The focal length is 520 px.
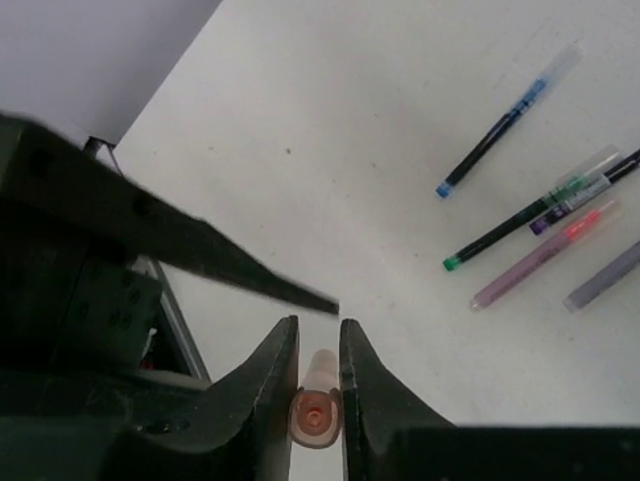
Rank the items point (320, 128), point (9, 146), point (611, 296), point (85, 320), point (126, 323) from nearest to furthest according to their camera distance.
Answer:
point (9, 146)
point (85, 320)
point (126, 323)
point (611, 296)
point (320, 128)

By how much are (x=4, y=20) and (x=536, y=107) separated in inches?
22.80

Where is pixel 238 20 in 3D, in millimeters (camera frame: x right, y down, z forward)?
(-95, -258, 626)

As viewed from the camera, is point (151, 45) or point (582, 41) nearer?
point (582, 41)

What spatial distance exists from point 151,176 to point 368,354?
60.4 centimetres

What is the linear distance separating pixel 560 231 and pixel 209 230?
0.865ft

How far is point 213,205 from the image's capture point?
57.9 cm

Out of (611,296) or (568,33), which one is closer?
(611,296)

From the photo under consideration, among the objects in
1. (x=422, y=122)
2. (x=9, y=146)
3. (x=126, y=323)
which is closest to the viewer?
(x=9, y=146)

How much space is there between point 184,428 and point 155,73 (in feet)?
2.422

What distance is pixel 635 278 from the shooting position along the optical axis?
31.8cm

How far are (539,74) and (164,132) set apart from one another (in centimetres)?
45.5

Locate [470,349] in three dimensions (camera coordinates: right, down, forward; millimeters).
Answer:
(111, 80, 371)

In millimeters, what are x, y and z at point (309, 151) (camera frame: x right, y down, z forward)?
(-10, -86, 511)

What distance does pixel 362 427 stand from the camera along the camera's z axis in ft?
0.242

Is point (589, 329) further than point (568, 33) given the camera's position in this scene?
No

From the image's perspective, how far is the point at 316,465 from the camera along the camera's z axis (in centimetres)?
42.7

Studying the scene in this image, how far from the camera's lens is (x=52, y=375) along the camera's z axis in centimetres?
15.2

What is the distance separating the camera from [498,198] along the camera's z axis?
1.262 feet

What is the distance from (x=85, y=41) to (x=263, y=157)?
0.302 m

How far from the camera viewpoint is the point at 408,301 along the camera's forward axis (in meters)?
0.410

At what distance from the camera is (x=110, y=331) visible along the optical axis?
0.645ft

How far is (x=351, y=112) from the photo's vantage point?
0.489 metres
